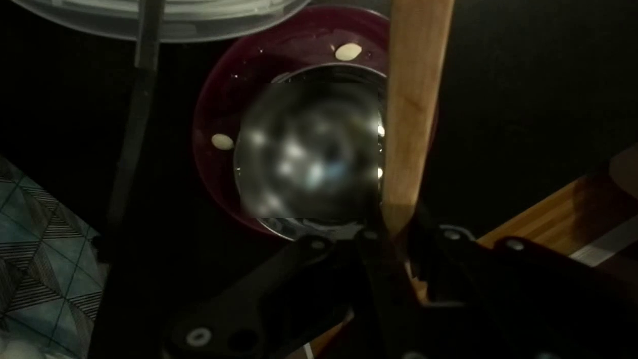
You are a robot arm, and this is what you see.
How far from the camera would you say point 362,113 is?
(A) 23.4 cm
(B) 44.9 cm
A
Camera distance of point 570,163?
(A) 20.7 cm
(B) 75.5 cm
(C) 39.5 cm
C
Depth reading at point 54,277?
(A) 15.2 cm
(B) 7.0 cm
(C) 10.3 cm
(D) 22.5 cm
D
Measure point 47,221 to point 54,277, straight line.
(A) 2.1 cm
(B) 4.1 cm
(C) 5.7 cm
(D) 2.9 cm
B
Need depth of point 520,147 from the camera.
(A) 19.2 cm
(B) 36.3 cm
B
Say whether point 474,112 is located less than 80 cm from the camera that shot this.
(A) No
(B) Yes
B
What's the depth to point 128,73?
(A) 50.3 cm
(B) 23.6 cm
B
Can you measure point 520,147 to point 362,113?
(A) 46.8 cm
(B) 31.5 cm
(C) 21.2 cm
(D) 69.5 cm
C
